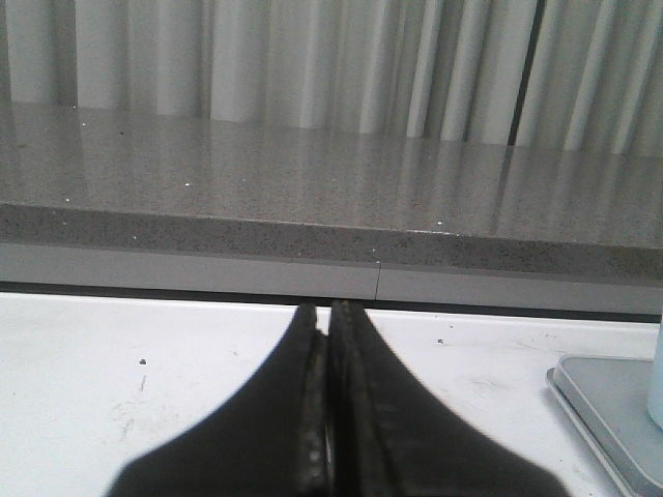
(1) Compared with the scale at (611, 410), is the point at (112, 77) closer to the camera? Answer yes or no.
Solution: no
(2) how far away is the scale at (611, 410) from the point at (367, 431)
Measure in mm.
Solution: 378 millimeters
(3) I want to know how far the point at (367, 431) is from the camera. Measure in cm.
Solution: 7 centimeters
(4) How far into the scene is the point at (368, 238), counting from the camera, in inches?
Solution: 21 inches
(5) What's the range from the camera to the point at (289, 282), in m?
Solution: 0.55 meters
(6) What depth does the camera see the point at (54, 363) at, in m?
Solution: 0.42 meters
